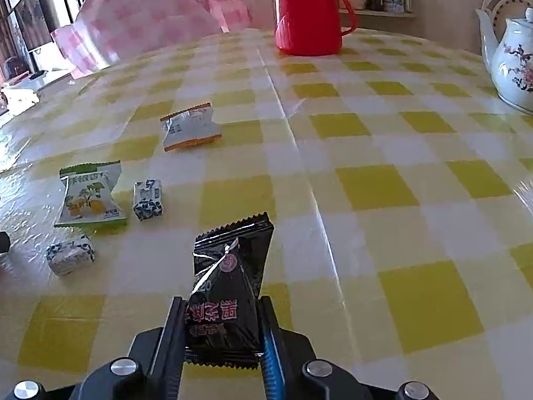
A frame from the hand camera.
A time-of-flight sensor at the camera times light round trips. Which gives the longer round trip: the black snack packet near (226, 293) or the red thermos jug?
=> the red thermos jug
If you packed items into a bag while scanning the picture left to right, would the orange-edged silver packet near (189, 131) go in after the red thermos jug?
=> no
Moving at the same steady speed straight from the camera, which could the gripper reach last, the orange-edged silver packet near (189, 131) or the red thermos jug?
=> the red thermos jug
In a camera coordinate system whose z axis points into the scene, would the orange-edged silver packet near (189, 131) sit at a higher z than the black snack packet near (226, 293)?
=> yes
